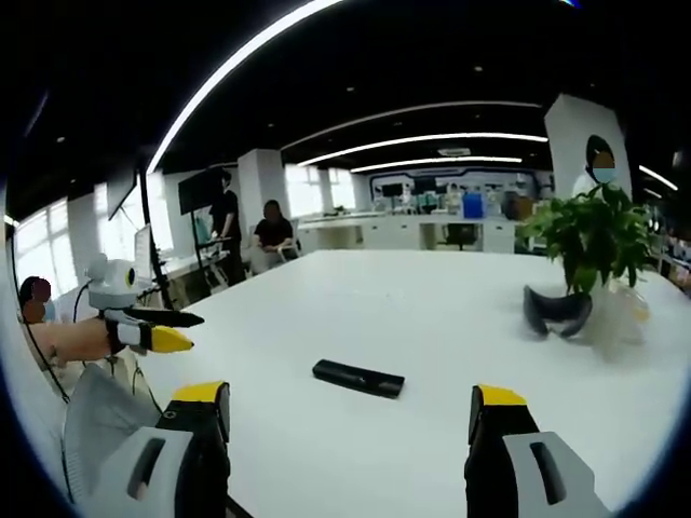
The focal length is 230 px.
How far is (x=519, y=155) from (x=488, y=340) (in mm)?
5384

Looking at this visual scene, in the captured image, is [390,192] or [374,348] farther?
[390,192]

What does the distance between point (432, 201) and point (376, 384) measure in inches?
200.04

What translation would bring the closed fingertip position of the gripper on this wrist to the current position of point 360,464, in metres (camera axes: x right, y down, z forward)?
(0.003, 0.159, 0.065)

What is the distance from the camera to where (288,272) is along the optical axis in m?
1.019

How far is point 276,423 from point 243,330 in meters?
0.325

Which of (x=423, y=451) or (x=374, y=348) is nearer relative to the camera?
(x=423, y=451)

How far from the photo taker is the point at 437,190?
4629 mm

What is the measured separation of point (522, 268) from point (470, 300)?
0.394 meters

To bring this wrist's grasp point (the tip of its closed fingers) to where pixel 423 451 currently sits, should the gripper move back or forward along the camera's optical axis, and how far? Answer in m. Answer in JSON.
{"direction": "forward", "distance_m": 0.068}

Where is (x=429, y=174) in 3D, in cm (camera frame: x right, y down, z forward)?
(195.8, -244.3, 485.2)

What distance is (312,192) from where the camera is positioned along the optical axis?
191.48 inches

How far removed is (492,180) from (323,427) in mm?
5546

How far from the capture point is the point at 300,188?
15.242 ft

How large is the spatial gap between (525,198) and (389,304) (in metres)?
2.662

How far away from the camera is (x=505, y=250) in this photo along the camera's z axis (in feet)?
6.766

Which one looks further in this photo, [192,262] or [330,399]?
[192,262]

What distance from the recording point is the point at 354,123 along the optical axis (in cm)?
313.0

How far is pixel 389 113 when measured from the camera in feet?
9.334

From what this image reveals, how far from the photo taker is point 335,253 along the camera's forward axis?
130.1 cm

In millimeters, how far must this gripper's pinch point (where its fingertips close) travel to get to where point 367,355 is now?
284

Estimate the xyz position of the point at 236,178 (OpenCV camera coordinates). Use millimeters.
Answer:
(-2136, -1876, 3741)

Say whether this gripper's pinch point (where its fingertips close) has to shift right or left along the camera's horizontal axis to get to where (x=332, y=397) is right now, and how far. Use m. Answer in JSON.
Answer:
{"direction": "left", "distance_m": 0.035}

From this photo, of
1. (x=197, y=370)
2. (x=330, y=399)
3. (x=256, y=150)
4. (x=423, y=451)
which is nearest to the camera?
(x=423, y=451)

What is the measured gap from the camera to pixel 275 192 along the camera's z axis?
3.703m

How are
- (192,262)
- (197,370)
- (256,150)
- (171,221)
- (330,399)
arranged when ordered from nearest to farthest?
(330,399) < (197,370) < (192,262) < (171,221) < (256,150)

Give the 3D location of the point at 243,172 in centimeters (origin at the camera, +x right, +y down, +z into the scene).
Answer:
(-188.2, -187.2, 350.2)
